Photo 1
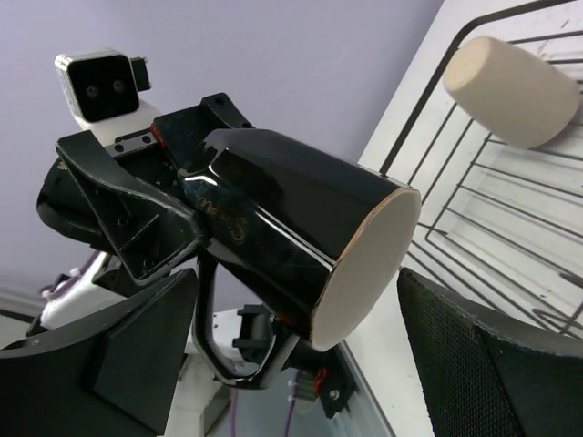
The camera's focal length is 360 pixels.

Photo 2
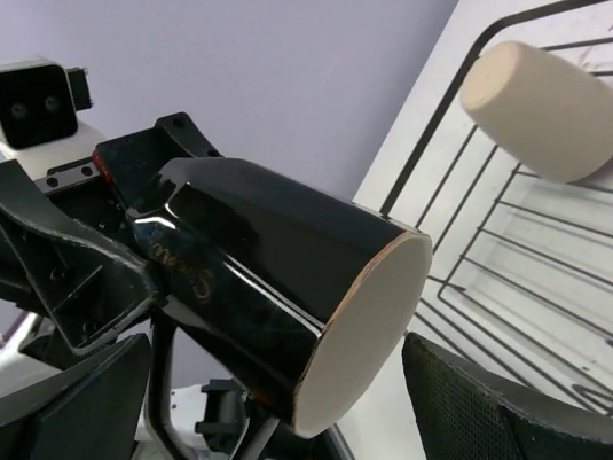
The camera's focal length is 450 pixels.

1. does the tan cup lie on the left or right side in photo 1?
right
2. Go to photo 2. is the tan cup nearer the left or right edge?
right
